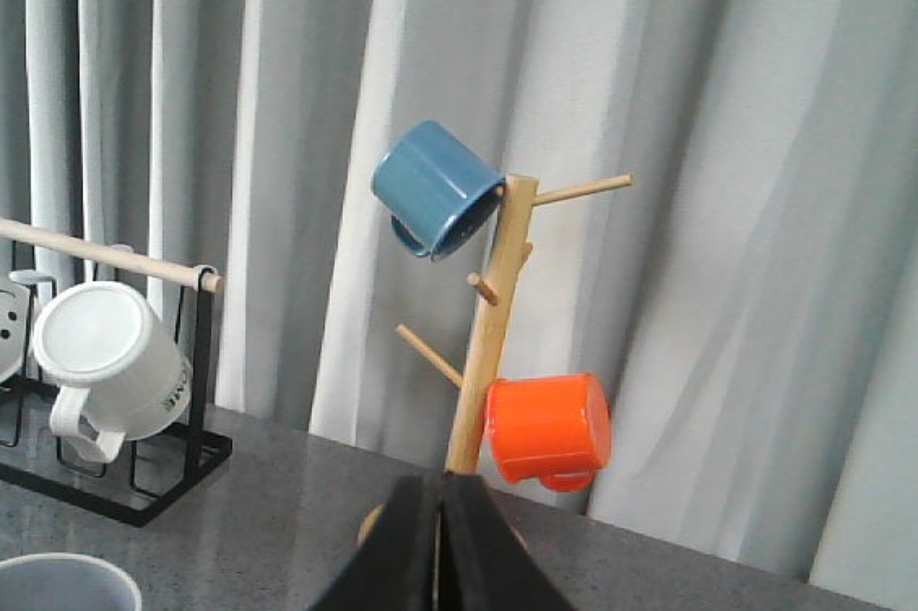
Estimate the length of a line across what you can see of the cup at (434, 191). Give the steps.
Actual span ≈ 8.0 cm
Opposite edges: (392, 149), (475, 232)
Apparent span = √((475 − 392)² + (232 − 149)²) = 117 px
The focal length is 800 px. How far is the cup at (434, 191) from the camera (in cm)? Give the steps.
Depth = focal length × actual span / apparent span = 800 × 8.0 / 117 = 54.7 cm
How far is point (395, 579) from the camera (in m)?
0.083
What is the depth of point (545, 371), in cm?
68.0
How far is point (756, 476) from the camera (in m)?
0.652
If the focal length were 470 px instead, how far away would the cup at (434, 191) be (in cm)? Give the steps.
Depth = focal length × actual span / apparent span = 470 × 8.0 / 117 = 32.1 cm
